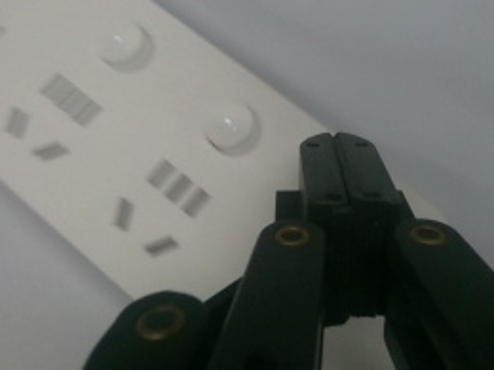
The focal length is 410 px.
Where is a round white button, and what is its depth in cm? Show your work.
Position in the image: (230, 126)
Opposite edges: (206, 128), (255, 128)
Span in pixels = 255 - 206 = 49 px
Actual span ≈ 1.4 cm
Depth = focal length × actual span / span in pixels = 410 × 1.4 / 49 = 11.7 cm
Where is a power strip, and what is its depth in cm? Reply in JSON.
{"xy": [135, 137], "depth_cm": 11.3}
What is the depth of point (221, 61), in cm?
12.0
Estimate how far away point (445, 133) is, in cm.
14.8
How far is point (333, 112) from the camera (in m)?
0.150
